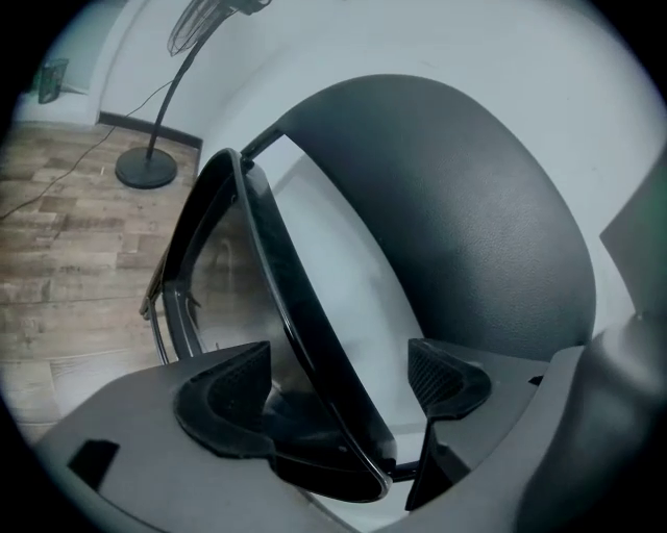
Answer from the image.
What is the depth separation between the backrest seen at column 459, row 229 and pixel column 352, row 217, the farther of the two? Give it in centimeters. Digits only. 8.0
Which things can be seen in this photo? Chair, standing fan, cable, gripper fingers, wood-look floor, white wall
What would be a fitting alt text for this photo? A wide-angle view past two dark gripper fingers shows a black chair in a room with a wood-look floor and white walls.
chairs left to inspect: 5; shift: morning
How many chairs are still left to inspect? There are 5 chairs left to inspect.
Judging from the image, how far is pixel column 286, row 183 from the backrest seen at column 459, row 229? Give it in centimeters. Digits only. 27.8
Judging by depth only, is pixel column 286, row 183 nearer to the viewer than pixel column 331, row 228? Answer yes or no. No
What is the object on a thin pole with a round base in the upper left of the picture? It is a standing fan.
